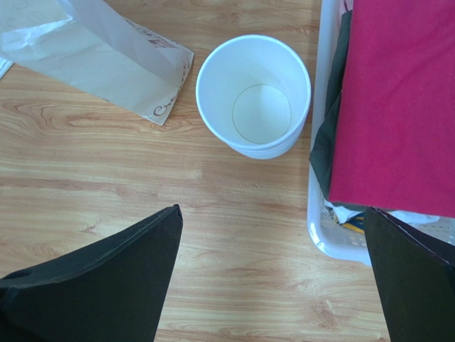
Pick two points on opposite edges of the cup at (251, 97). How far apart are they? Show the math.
True size: about 9.1 cm
Edge pixels: (228, 145), (280, 41)
Apparent size = sqrt((280 - 228)^2 + (145 - 41)^2) = 116 px
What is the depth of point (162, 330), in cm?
45.6
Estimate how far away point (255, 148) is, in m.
0.25
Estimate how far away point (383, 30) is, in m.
0.30
